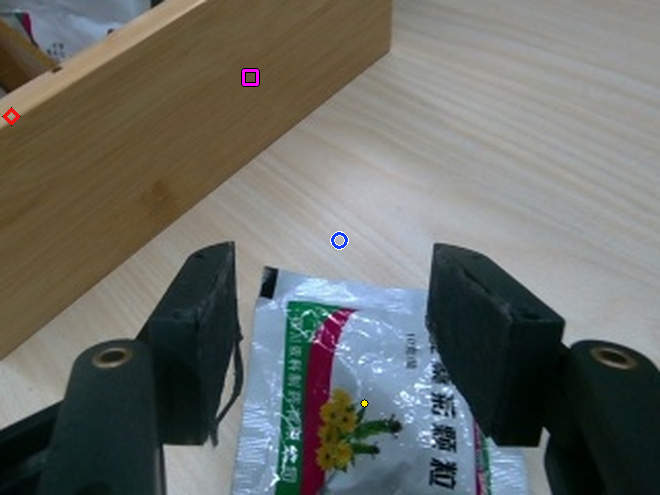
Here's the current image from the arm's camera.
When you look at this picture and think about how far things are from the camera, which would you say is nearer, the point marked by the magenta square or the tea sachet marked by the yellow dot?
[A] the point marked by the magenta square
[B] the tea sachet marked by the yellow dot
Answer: B
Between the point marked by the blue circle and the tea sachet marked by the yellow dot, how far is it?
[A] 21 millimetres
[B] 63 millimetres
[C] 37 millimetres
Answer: B
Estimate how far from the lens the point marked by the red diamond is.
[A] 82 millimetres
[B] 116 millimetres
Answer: B
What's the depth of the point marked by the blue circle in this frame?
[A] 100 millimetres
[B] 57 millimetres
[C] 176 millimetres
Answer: C
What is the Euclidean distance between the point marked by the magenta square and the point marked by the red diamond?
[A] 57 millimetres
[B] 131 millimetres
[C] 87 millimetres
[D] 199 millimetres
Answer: C
